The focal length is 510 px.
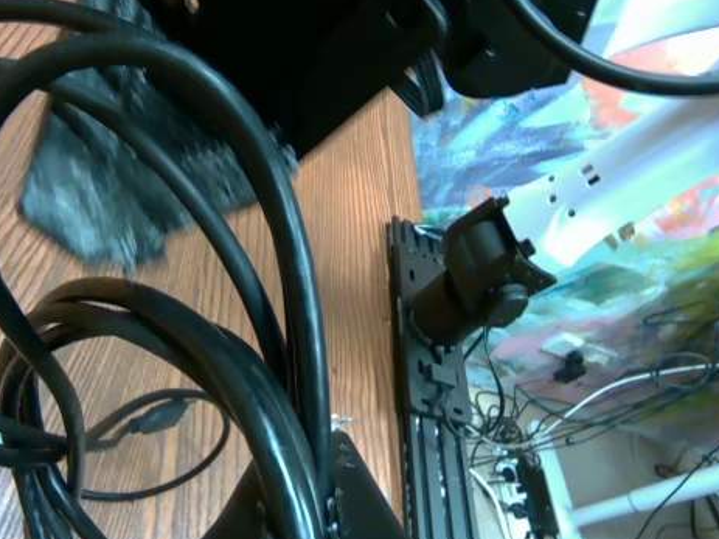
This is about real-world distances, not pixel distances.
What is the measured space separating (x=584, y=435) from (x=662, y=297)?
43.4cm

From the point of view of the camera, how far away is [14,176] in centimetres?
39.8

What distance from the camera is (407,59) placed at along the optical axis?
123mm

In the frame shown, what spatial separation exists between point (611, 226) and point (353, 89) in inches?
12.61

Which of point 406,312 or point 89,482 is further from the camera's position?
point 406,312

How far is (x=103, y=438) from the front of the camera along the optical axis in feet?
1.060

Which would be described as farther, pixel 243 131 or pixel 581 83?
pixel 581 83

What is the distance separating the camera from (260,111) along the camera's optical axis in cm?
13.9

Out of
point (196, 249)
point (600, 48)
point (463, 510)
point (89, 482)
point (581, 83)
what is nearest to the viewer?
point (600, 48)

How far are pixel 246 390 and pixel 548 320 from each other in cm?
157.5

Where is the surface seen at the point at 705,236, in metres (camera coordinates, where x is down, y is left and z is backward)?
(-0.078, -0.823, -1.266)

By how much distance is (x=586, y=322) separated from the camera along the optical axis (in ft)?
5.052

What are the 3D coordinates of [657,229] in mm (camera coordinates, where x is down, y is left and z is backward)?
(-96, -704, -1251)

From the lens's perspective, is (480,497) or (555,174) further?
(480,497)

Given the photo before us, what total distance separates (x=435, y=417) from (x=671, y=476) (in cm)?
216.8

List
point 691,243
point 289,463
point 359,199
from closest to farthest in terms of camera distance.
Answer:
point 289,463 → point 359,199 → point 691,243

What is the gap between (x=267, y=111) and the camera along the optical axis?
13.8cm

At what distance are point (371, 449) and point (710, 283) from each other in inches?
52.33

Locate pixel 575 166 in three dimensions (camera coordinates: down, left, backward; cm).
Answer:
(-7.6, -15.9, -38.8)

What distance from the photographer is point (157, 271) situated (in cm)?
41.9

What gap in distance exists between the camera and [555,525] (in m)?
1.604

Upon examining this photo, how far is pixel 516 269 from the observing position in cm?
39.9

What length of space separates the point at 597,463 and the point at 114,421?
1995 millimetres
